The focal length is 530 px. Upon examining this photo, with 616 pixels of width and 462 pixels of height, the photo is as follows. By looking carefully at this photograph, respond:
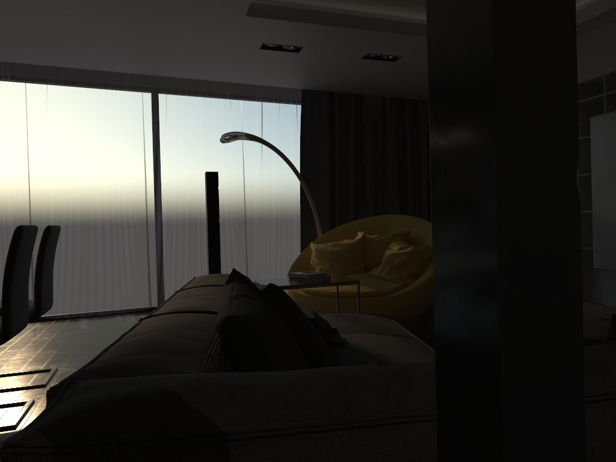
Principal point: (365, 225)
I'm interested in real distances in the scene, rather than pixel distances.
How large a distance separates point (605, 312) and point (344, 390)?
7.75ft

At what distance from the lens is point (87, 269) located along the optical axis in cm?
558

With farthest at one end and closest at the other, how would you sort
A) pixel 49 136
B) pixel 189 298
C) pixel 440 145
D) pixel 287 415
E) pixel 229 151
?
1. pixel 229 151
2. pixel 49 136
3. pixel 189 298
4. pixel 287 415
5. pixel 440 145

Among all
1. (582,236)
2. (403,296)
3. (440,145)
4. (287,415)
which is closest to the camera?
(440,145)

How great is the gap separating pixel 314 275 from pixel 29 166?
3.76 meters

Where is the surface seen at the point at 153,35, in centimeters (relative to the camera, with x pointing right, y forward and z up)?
(-173, 431, 155)

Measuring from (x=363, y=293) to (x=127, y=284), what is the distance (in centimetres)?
300

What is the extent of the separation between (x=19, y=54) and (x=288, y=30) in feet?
8.14

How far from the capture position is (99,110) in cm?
562

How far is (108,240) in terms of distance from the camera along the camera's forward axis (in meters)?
5.70

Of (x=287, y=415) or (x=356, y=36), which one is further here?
(x=356, y=36)

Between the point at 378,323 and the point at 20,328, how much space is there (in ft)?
5.92

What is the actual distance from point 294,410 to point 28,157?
5.76m

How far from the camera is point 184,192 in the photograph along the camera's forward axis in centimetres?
600

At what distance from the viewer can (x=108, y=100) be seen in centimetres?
573

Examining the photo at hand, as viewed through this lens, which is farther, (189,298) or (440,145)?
(189,298)

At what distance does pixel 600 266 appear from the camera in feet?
14.6

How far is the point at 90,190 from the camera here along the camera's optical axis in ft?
18.5

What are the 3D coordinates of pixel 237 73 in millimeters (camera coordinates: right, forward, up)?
(-1325, 5449, 1572)

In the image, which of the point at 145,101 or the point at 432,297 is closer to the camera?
the point at 432,297

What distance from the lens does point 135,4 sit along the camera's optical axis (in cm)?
371

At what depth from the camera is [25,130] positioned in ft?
17.6

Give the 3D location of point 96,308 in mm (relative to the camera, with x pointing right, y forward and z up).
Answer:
(-2888, 5666, -890)
